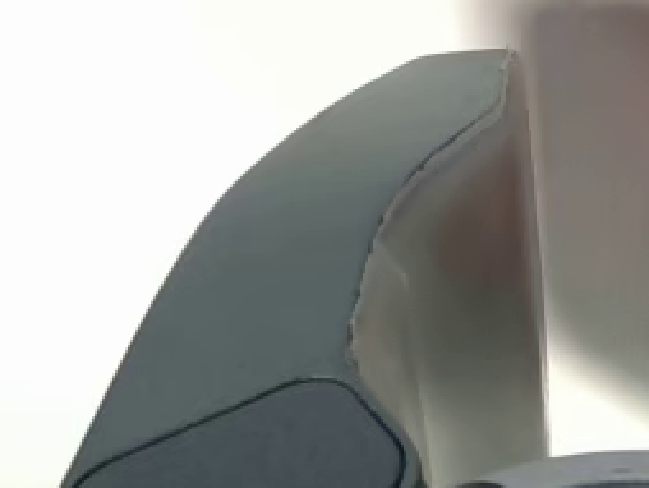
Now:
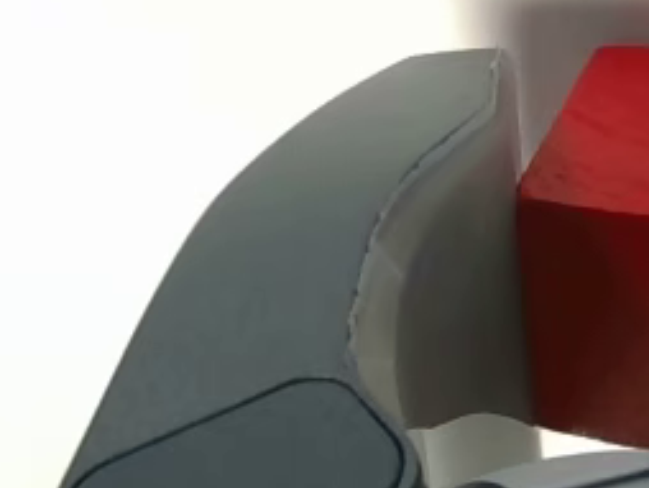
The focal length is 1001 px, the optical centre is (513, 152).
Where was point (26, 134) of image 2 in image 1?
[32, 154]
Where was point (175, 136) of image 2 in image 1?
[193, 161]
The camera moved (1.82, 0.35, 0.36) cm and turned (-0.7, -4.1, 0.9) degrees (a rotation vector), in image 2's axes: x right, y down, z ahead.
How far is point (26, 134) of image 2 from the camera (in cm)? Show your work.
In image 1: (32, 154)
Lens distortion: small
Corrected for the turn = (32, 154) rotated by (0.7, 4.1, -0.9) degrees = (117, 149)
Shift in x = 117 − 26 = 91 px
Pixels from centre = 117 − 513 = -396 px
Depth = (focal length × move right − pixels from centre × move ahead) ÷ shift = (1001 × 1.82 − (-396) × 0.36) ÷ 91 = (1821.82 − (-142.56)) ÷ 91 = 1964.38 ÷ 91 = 21.6 cm
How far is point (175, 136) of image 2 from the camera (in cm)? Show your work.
In image 1: (193, 161)
Lens distortion: small
Corrected for the turn = (193, 161) rotated by (0.7, 4.1, -0.9) degrees = (270, 153)
Shift in x = 270 − 175 = 95 px
Pixels from centre = 270 − 513 = -243 px
Depth = (focal length × move right − pixels from centre × move ahead) ÷ shift = (1001 × 1.82 − (-243) × 0.36) ÷ 95 = (1821.82 − (-87.48)) ÷ 95 = 1909.3 ÷ 95 = 20.1 cm
